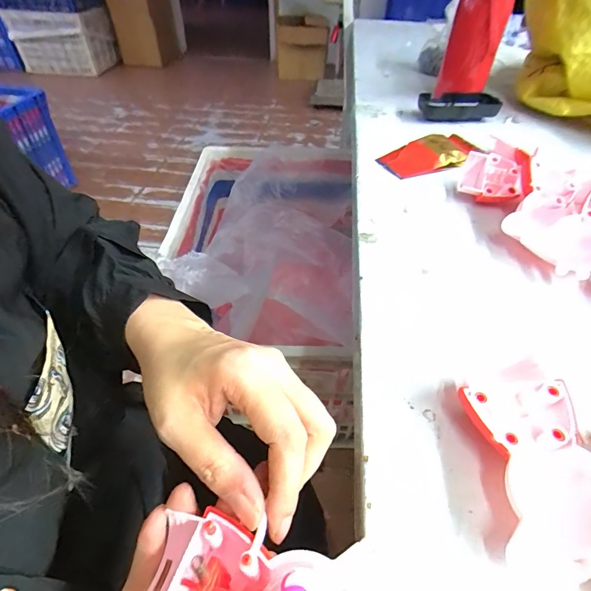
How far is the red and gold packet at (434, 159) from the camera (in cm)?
43.9
